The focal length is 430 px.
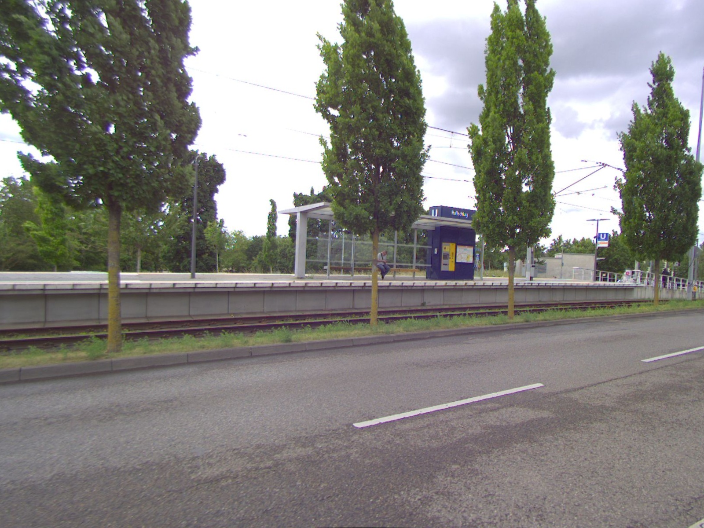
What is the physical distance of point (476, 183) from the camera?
42.8 ft

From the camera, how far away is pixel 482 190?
12.9 metres

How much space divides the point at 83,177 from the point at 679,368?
9.52 metres

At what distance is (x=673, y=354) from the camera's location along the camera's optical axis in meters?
7.54

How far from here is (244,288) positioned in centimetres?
1457

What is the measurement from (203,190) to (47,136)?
3230cm

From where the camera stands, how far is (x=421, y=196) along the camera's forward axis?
1053cm

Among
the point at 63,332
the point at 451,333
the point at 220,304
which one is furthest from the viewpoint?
the point at 220,304

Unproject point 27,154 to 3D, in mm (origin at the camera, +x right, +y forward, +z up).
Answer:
(-5261, 7241, 1700)

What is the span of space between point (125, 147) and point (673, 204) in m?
20.5

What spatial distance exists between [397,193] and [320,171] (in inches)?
75.9

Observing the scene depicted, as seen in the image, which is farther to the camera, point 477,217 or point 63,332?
point 477,217

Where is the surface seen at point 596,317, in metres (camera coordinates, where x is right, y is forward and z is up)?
(7.51, 12.99, -1.58)

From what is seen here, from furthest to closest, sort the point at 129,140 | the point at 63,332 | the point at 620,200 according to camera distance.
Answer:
the point at 620,200, the point at 63,332, the point at 129,140

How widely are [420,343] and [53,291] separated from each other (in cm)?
998

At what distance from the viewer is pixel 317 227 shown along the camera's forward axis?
156 feet

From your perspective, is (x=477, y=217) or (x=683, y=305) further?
(x=683, y=305)

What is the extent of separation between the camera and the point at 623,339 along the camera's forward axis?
911 centimetres

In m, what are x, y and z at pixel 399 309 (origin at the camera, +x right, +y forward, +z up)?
(1.83, 16.32, -1.65)

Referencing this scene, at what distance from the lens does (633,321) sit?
39.9 feet

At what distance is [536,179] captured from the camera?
12173 millimetres

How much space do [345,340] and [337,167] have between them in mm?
4730

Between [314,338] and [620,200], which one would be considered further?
[620,200]
